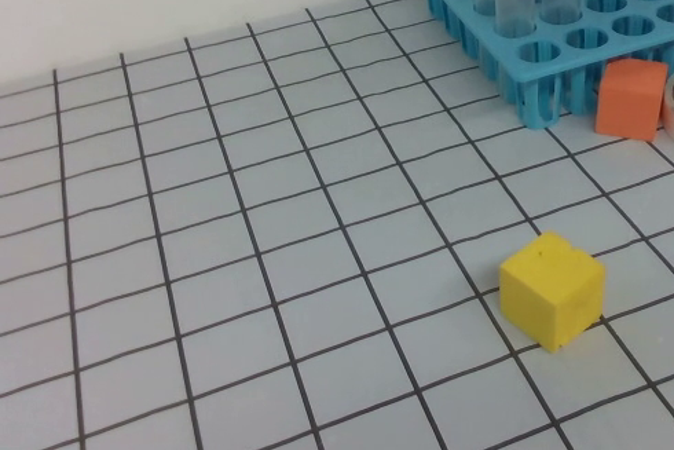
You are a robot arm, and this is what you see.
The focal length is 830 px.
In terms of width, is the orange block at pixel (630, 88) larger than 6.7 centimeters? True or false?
False
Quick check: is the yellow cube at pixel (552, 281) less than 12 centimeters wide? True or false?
True
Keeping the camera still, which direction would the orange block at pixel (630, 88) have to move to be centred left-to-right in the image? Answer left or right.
Left
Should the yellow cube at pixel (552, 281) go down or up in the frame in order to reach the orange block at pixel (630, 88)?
Up
